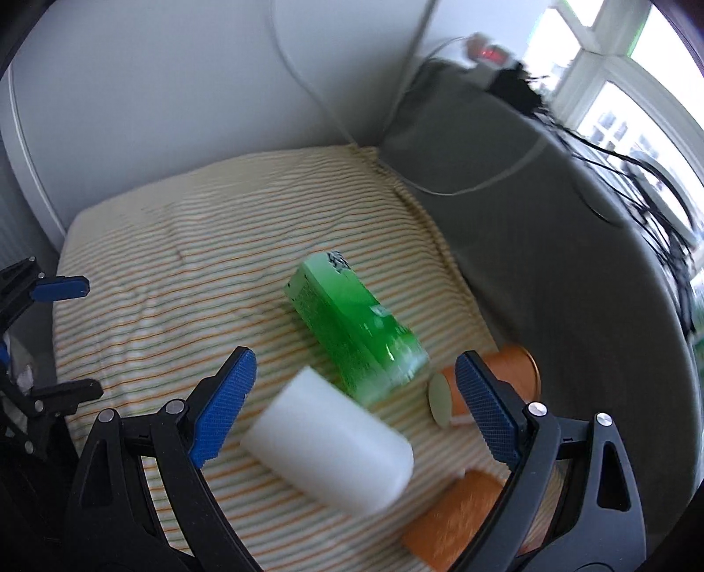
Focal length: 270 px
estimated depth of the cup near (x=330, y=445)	12.7 cm
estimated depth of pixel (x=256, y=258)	25.9 cm
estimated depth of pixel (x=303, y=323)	23.6 cm
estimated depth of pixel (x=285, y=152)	36.7 cm
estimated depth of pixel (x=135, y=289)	20.1 cm
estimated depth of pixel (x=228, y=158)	36.0 cm
